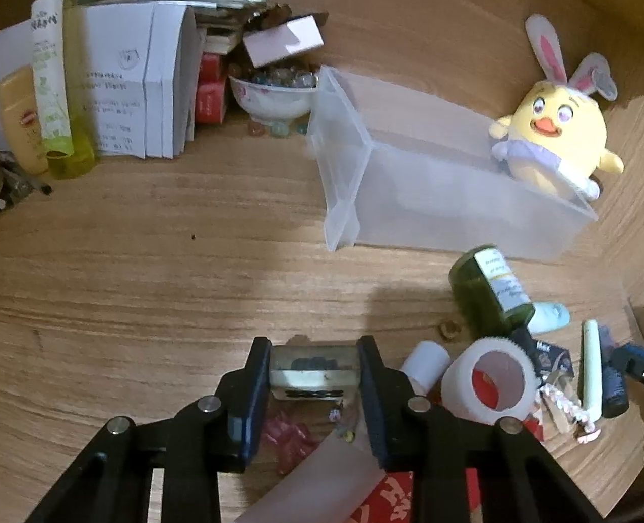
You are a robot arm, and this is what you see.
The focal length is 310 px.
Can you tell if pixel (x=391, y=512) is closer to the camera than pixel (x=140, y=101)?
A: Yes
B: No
A: Yes
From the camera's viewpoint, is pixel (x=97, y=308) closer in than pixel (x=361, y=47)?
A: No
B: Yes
B: Yes
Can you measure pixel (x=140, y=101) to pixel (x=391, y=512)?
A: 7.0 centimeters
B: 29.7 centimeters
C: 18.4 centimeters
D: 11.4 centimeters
B: 29.7 centimeters
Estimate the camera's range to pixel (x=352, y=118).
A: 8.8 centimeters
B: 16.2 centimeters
B: 16.2 centimeters
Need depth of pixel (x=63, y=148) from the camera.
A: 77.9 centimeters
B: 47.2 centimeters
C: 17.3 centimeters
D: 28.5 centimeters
C: 17.3 centimeters
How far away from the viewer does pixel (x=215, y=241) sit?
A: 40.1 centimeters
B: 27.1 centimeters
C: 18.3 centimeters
C: 18.3 centimeters
